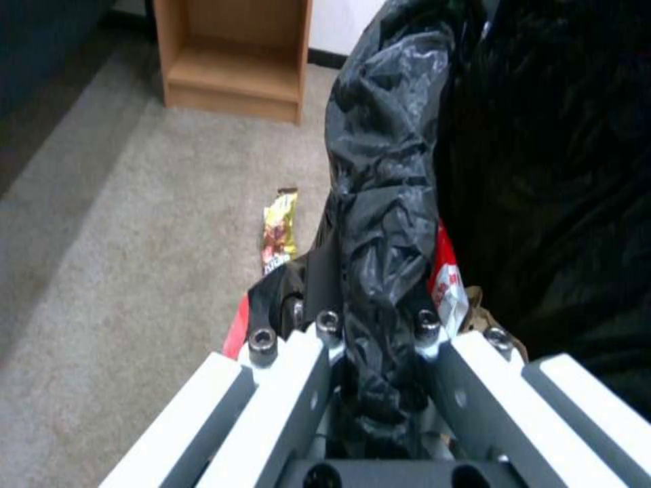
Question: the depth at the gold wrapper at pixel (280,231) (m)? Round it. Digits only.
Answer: 0.70

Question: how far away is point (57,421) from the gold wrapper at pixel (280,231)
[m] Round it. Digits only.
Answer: 0.42

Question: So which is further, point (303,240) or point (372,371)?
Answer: point (303,240)

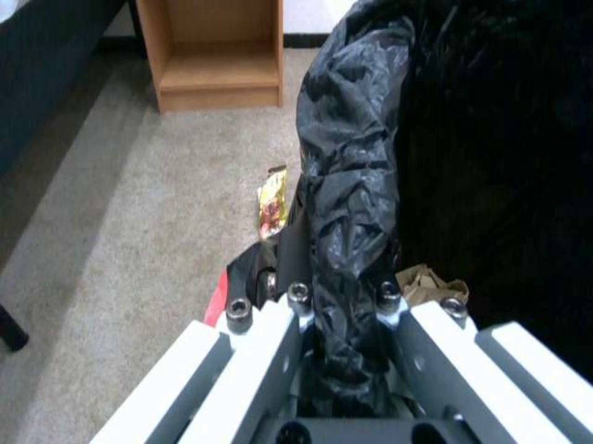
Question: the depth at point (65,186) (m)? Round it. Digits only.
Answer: 0.72

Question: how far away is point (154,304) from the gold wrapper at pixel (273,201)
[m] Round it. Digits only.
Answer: 0.29

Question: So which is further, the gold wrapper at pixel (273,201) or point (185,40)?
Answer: point (185,40)

